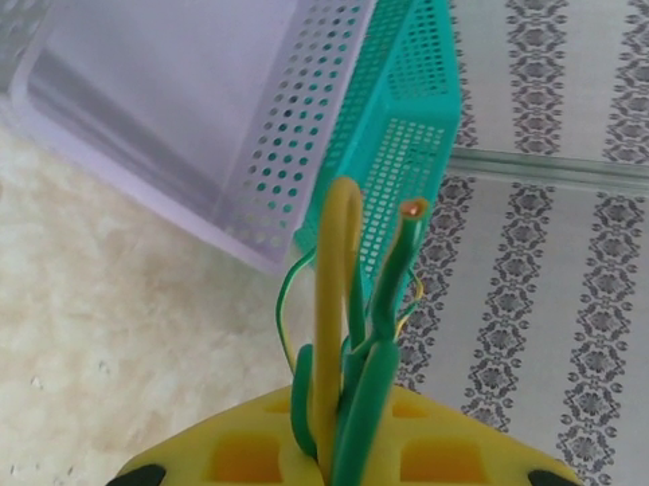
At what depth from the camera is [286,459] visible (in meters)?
0.068

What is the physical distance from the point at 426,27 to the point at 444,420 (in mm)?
640

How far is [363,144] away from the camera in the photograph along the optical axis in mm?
709

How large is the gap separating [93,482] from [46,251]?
183 millimetres

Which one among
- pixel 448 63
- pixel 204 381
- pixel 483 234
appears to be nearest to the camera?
pixel 204 381

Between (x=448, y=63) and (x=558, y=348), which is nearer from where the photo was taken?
(x=448, y=63)

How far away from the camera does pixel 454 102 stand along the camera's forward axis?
73.4cm

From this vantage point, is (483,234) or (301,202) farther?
(483,234)

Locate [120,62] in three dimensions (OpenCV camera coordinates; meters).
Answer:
(-0.135, -0.119, 0.346)

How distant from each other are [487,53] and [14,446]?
2.205 ft

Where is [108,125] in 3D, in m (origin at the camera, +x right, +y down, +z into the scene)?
(-0.142, -0.077, 0.347)

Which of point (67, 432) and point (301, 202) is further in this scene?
point (301, 202)

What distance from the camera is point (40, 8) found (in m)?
0.228

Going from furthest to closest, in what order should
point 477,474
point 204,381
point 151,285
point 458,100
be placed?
point 458,100
point 204,381
point 151,285
point 477,474

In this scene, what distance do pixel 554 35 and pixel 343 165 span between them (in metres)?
0.389

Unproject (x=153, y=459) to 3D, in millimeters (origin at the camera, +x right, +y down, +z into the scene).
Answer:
(-21, 27, 67)

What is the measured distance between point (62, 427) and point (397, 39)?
42.1cm

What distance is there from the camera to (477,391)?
0.783 metres

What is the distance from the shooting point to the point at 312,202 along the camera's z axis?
0.448m

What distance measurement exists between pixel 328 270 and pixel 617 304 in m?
0.821

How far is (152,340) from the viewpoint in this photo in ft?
1.391

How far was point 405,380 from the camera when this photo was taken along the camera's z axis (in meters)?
0.826

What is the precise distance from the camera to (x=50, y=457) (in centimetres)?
35.8
